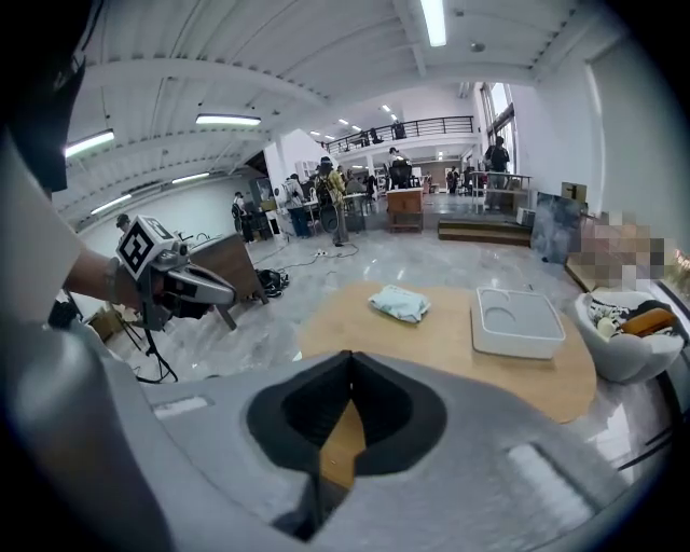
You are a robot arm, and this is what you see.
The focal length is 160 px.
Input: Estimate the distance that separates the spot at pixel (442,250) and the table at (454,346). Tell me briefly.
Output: Somewhere around 1.97 metres.
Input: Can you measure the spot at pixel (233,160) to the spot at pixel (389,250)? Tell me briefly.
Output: approx 5.78 metres
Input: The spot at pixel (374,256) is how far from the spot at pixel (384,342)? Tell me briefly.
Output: They're about 1.84 metres apart.
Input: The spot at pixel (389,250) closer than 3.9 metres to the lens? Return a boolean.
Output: True
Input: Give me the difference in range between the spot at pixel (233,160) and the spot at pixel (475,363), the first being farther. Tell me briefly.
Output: Roughly 3.74 metres.
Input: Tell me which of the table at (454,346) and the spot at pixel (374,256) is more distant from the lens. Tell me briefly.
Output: The spot at pixel (374,256) lies farther out.
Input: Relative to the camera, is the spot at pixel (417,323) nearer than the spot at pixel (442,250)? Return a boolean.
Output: True
